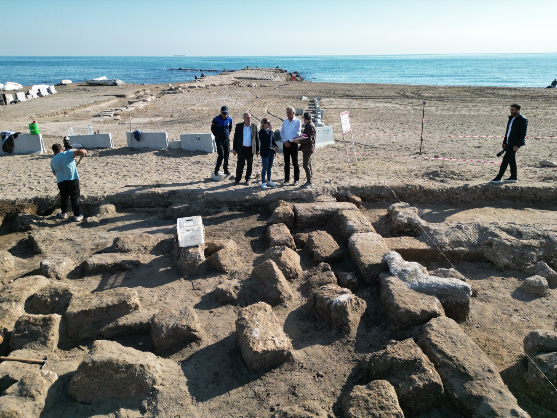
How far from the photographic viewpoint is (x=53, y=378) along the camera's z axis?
3.94m

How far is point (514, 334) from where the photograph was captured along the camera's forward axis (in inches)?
198

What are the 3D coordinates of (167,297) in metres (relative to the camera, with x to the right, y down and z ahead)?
(-1.72, 1.37, 5.68)

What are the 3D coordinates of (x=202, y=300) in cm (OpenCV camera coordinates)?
(-116, 140, 563)

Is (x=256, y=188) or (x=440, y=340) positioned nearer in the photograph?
(x=440, y=340)

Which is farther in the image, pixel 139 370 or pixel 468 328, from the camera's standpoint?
pixel 468 328

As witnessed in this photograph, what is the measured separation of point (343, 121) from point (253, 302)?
6.93 metres

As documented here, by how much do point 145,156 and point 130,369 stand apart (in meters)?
9.13

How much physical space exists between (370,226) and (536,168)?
21.3 ft

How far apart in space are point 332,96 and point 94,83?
85.2 ft

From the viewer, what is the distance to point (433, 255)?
21.8ft

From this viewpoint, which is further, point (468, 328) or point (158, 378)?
point (468, 328)

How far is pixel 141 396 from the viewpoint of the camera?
3934 millimetres

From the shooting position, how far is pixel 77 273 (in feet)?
20.5

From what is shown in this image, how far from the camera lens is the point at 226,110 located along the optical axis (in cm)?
939

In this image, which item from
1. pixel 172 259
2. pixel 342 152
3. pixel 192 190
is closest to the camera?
pixel 172 259

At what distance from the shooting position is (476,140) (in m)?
13.6

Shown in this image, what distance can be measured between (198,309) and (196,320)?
0.64 m

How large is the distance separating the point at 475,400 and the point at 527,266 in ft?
12.4

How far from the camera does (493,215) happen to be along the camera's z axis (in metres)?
8.30

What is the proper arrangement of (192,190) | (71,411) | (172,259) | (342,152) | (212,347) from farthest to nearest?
(342,152), (192,190), (172,259), (212,347), (71,411)

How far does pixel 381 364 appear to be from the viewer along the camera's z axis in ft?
13.1

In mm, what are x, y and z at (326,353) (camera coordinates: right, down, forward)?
(601, 1794, 4586)
